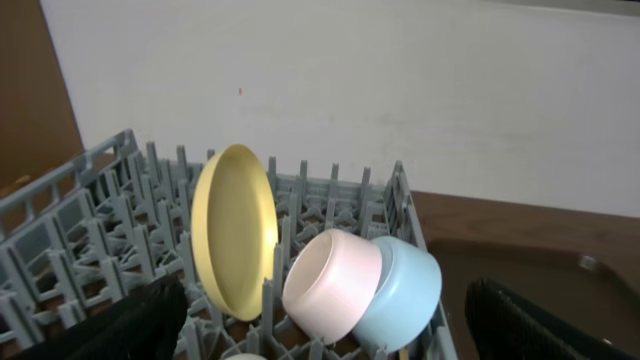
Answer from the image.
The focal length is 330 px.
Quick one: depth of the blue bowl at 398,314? Approximately 0.285 m
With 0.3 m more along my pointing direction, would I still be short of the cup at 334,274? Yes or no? No
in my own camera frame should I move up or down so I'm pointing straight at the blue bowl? Down
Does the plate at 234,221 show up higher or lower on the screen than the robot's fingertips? Higher
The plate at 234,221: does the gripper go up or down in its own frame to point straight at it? Down
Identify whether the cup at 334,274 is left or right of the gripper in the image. Right
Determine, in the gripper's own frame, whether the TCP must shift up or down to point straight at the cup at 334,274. Down
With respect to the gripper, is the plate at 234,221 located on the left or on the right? Left
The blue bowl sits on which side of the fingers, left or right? Right
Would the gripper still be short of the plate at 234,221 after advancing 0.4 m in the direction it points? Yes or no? No
